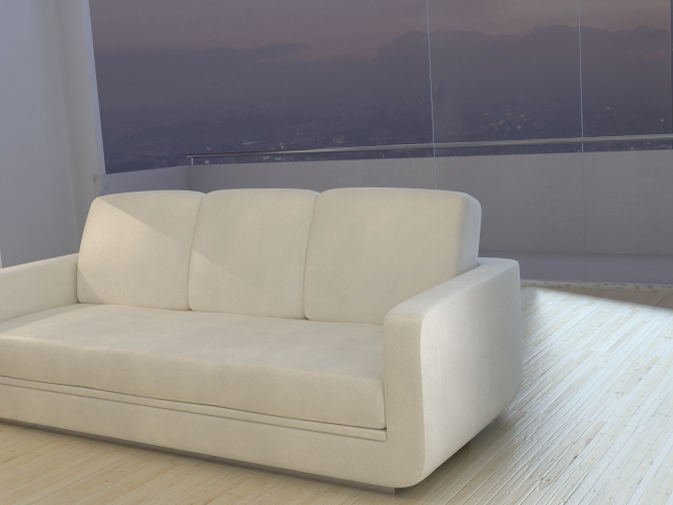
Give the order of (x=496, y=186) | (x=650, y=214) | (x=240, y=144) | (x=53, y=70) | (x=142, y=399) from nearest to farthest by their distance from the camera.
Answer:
(x=142, y=399)
(x=650, y=214)
(x=496, y=186)
(x=53, y=70)
(x=240, y=144)

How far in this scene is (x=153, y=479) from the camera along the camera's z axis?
2.91 m

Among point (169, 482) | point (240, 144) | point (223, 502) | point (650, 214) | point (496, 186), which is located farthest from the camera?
point (240, 144)

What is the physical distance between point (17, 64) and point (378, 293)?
5.08 meters

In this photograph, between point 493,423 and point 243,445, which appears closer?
point 243,445

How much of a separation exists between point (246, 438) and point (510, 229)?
10.5 ft

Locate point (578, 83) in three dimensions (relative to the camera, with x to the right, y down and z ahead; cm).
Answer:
(145, -101, 528)

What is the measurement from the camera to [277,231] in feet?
11.4

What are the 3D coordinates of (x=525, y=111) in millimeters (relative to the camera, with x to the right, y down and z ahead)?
(1174, -875, 5484)

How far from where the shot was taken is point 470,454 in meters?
2.93

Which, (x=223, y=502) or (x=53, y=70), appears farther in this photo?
(x=53, y=70)

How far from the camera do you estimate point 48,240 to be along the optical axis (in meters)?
7.46

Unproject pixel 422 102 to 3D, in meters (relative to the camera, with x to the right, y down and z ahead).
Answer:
(1.09, -1.90, 11.20)

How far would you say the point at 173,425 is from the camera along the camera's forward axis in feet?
10.0

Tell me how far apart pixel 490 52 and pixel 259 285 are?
2799 mm

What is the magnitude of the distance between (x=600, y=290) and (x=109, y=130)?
7.08 metres

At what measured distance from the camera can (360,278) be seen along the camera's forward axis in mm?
3227

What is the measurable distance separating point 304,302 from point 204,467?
29.1 inches

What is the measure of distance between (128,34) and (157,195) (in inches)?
289

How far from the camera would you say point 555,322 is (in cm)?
463

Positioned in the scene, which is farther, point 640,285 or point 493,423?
point 640,285

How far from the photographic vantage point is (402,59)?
11093 millimetres

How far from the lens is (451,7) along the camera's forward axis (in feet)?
18.5
